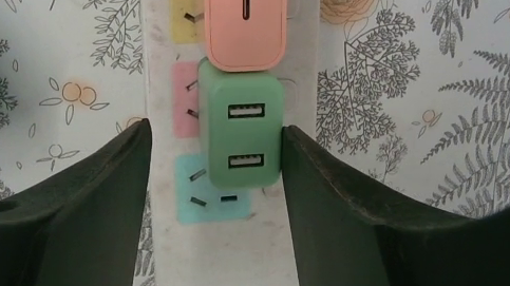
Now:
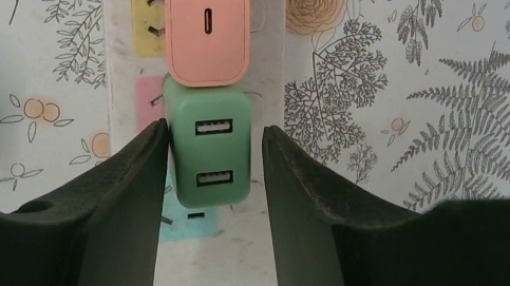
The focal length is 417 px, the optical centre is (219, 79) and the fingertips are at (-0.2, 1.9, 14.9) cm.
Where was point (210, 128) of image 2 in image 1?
[243, 112]
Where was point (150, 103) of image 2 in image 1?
[186, 88]
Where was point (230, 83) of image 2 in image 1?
[266, 69]
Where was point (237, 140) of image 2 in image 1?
[268, 125]
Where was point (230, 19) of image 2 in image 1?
[267, 5]
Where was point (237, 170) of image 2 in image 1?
[268, 154]
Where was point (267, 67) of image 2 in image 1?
[301, 54]
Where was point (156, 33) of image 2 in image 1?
[193, 19]
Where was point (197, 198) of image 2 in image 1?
[229, 180]
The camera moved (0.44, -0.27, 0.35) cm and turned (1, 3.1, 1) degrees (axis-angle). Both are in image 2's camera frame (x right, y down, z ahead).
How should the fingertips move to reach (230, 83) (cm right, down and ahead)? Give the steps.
In image 1: (266, 69)
Lens distortion: small
Without the rotation = (266, 69) rotated by (-1, -3.1, -1) degrees = (243, 76)
Parallax in x = 243 − 230 = 13 px
Pixels from centre = 243 − 219 = 24 px
Depth = (focal length × move right − pixels from centre × move ahead) / parallax = (417 × 0.44 − 24 × 0.35) / 13 = (183.48 − 8.4) / 13 = 175.08 / 13 = 13.5 cm
Right of the camera = (x − centre x) × depth / focal length = (230 − 219) × 13.5 / 417 = 0.4 cm
Down from the camera = (y − centre y) × depth / focal length = (83 − 79) × 13.5 / 417 = 0.1 cm
From the fingertips = (right, down, depth) − fingertips = (0.4, 0.1, 13.5) − (-0.2, 1.9, 14.9) = (0.6, -1.8, -1.4) cm
Between the fingers? no
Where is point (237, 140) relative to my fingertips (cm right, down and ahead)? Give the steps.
In image 1: (268, 125)
Lens distortion: small
Without the rotation = (268, 125) rotated by (-1, -3.1, -1) degrees = (246, 131)
Parallax in x = 246 − 237 = 9 px, too small to triangulate
Depth by eye ≈ 13.8 cm
Right of the camera = (x − centre x) × depth / focal length = (237 − 219) × 13.8 / 417 = 0.6 cm
Down from the camera = (y − centre y) × depth / focal length = (140 − 79) × 13.8 / 417 = 2.0 cm
From the fingertips = (right, down, depth) − fingertips = (0.6, 2.0, 13.8) − (-0.2, 1.9, 14.9) = (0.8, 0.1, -1.1) cm
Between the fingers? yes
